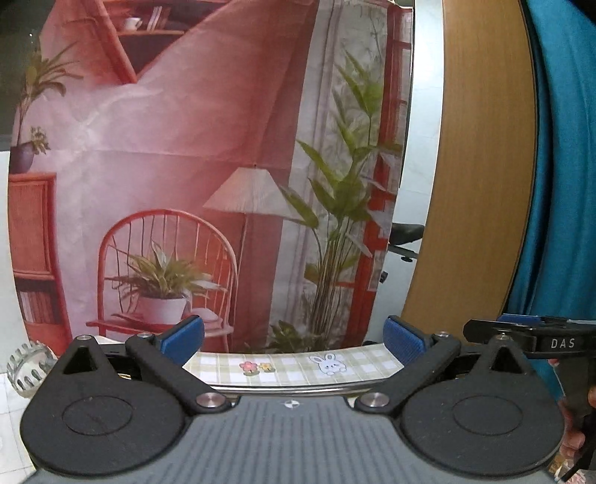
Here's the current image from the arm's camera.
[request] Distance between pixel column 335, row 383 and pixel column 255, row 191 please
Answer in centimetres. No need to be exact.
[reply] 49 centimetres
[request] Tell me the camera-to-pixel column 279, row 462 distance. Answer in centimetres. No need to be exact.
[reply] 4 centimetres
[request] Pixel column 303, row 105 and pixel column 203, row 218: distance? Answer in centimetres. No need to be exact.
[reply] 40 centimetres
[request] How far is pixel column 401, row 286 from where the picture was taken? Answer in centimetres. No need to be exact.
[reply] 113 centimetres
